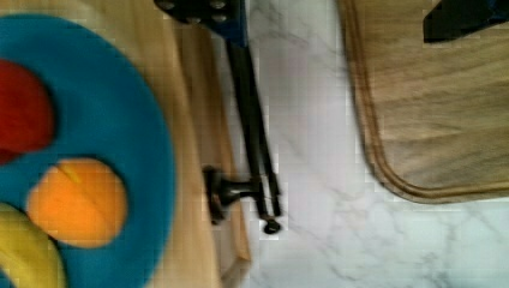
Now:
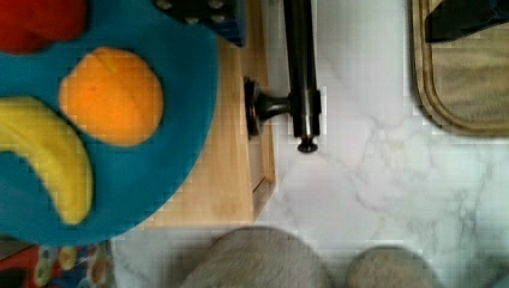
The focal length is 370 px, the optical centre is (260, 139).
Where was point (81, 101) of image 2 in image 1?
[47, 211]
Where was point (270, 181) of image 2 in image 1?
[243, 262]
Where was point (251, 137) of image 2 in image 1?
[217, 221]
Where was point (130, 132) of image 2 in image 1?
[94, 235]
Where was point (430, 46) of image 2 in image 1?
[375, 123]
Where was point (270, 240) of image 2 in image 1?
out of view
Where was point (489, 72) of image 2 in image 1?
[434, 141]
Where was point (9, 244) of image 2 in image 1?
out of view
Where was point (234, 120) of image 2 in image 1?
[196, 211]
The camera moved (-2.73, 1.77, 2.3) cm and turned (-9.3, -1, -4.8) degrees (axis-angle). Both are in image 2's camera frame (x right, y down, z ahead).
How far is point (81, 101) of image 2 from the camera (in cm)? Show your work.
Match in image 1: (47, 211)
Lens distortion: small
Corrected for the turn = (47, 211) rotated by (9.3, 1, 4.8) degrees = (56, 132)
Disparity in y = 132 - 101 = 31 px
Pixels from centre = 132 - 139 = -7 px
Depth = (focal length * move down - pixels from centre * move ahead) / disparity = (370 * 1.77 - (-7) * 2.3) / 31 = (654.9 - (-16.1)) / 31 = 671 / 31 = 21.6 cm
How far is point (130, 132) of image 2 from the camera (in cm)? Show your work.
Match in image 1: (94, 235)
Lens distortion: small
Corrected for the turn = (94, 235) rotated by (9.3, 1, 4.8) degrees = (101, 159)
Disparity in x = 101 - 130 = -29 px
Pixels from centre = 101 - 260 = -159 px
Depth = (focal length * move right - pixels from centre * move ahead) / disparity = (370 * (-2.73) - (-159) * 2.3) / (-29) = (-1010.1 - (-365.7)) / (-29) = -644.4 / (-29) = 22.2 cm
